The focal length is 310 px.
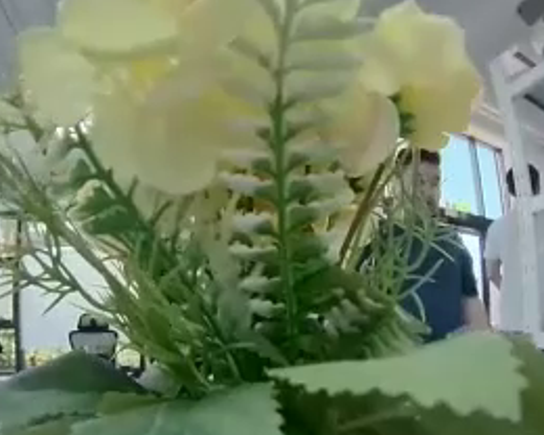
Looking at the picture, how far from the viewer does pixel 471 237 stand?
494.1cm

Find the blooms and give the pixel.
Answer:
(220, 97)

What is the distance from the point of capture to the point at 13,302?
323.3 cm

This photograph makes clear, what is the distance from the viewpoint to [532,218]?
84.7cm

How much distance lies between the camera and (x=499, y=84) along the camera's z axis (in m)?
1.017

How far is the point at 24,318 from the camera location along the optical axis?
3199 mm
